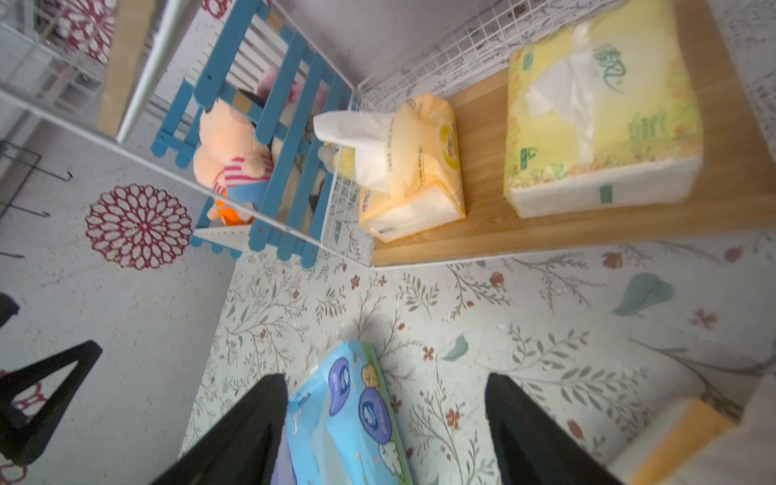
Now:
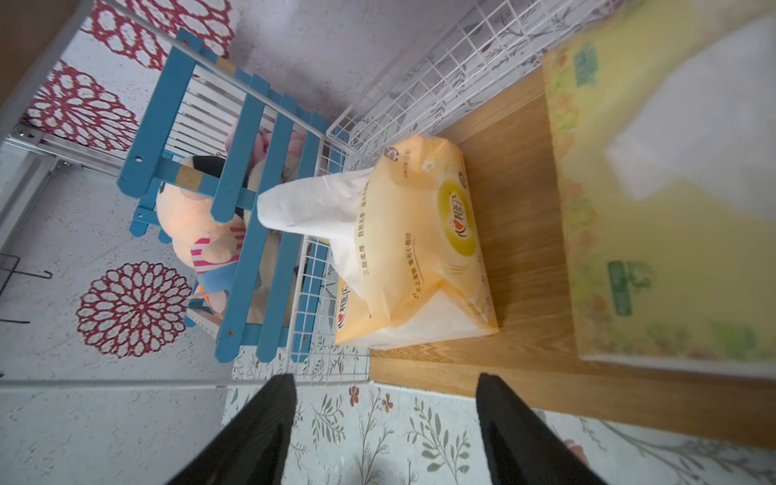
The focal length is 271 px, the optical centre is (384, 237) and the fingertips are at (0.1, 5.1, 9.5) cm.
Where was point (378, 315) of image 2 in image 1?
[395, 197]
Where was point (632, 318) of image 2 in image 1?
[526, 170]
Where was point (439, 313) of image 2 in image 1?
[432, 199]
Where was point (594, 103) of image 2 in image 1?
[528, 79]
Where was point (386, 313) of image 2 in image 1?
[401, 195]
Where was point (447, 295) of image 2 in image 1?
[439, 188]
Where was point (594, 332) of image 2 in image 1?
[511, 180]
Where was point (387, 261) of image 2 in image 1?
[405, 162]
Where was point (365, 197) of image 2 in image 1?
[391, 127]
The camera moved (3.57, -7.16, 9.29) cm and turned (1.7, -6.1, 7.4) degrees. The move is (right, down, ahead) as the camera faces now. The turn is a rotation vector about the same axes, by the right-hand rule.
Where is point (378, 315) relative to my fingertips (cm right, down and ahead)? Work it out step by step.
In image 1: (395, 197)
Lens distortion: small, but non-square pixels can throw off triangulation
Estimated depth ~ 15.3 cm
Right of the camera ~ -0.4 cm
Down from the camera ~ 4.1 cm
Offset = (right, down, depth) - fingertips = (-0.4, 4.1, 15.3) - (0.1, 5.1, 9.5) = (-0.5, -1.0, 5.8) cm
Between the fingers? no
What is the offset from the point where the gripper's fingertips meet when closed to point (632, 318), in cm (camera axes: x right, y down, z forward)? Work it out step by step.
In image 1: (526, 170)
Lens distortion: small, but non-square pixels can throw off triangulation
Estimated depth ~ 7.8 cm
Right of the camera = (x - centre x) * depth / focal length = (632 - 384) * 7.8 / 271 = 7.1 cm
Down from the camera = (y - centre y) * depth / focal length = (318 - 237) * 7.8 / 271 = 2.3 cm
Offset = (right, down, depth) - fingertips = (7.1, 2.3, 7.8) - (0.1, 5.1, 9.5) = (7.0, -2.8, -1.7) cm
Between the fingers? no
